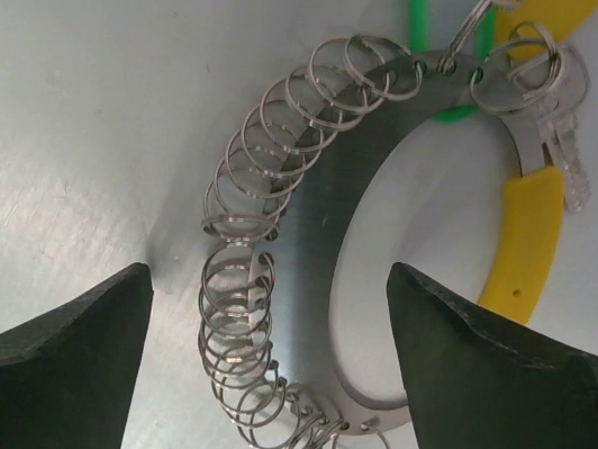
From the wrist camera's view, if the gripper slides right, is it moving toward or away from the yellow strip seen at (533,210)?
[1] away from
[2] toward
[2] toward
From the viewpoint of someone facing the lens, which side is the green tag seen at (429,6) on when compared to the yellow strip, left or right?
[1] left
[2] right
[2] right
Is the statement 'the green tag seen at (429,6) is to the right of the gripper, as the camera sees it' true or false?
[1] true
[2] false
[1] true
